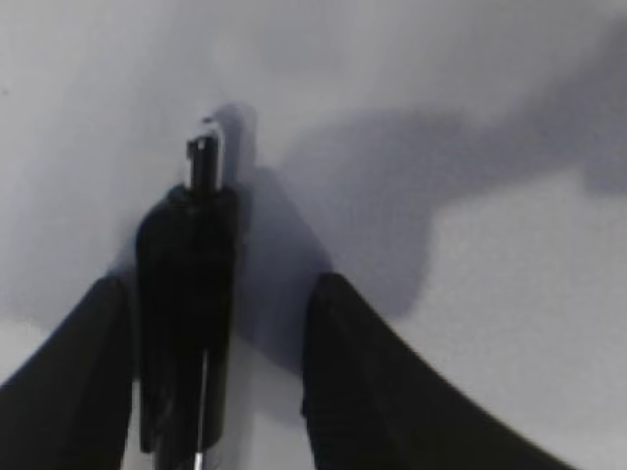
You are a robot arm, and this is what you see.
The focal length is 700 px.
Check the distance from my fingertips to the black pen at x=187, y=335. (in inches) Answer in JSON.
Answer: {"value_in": 0.5}
